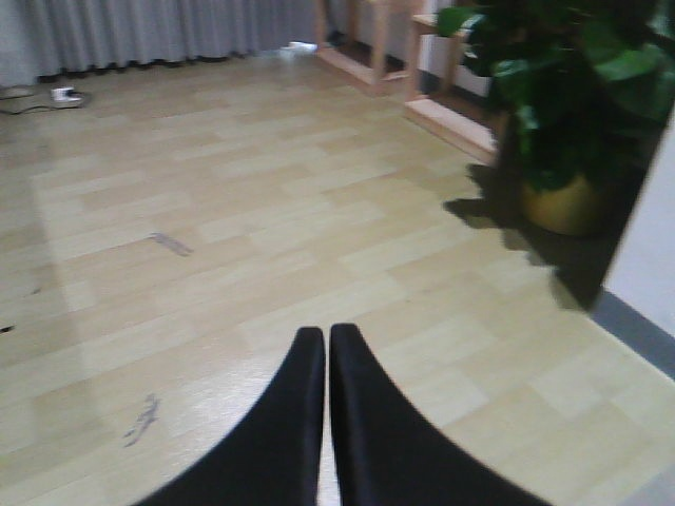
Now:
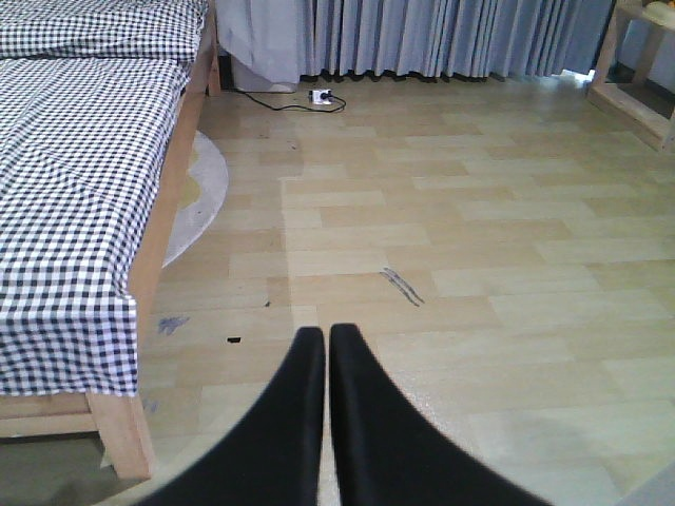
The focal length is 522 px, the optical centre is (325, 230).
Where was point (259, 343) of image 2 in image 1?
[33, 325]
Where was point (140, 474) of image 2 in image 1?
out of view
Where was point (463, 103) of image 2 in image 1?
[210, 82]
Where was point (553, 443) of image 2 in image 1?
[305, 324]
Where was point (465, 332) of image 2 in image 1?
[230, 265]
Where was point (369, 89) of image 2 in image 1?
[116, 80]
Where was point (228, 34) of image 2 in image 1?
out of view
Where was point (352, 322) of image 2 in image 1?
[126, 283]
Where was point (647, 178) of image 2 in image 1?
[364, 119]
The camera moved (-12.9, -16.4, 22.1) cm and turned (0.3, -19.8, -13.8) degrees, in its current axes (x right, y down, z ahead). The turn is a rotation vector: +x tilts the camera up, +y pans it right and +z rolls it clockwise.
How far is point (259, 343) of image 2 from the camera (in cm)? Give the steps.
In image 1: (33, 325)
Lens distortion: small
Corrected for the turn = (33, 325) rotated by (-0.3, 19.8, 13.8) degrees = (225, 273)
Disparity in y = 273 - 343 = -70 px
Pixels from centre = 273 - 230 = 43 px
Depth = (focal length * move down - pixels from centre * move ahead) / disparity = (522 * (-16.4) - 43 * 22.1) / (-70) = (-8560.8 - 950.3) / (-70) = -9511.1 / (-70) = 135.9 cm
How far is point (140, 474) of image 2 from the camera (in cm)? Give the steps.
In image 1: out of view, so can't triangulate
Depth: about 103.2 cm
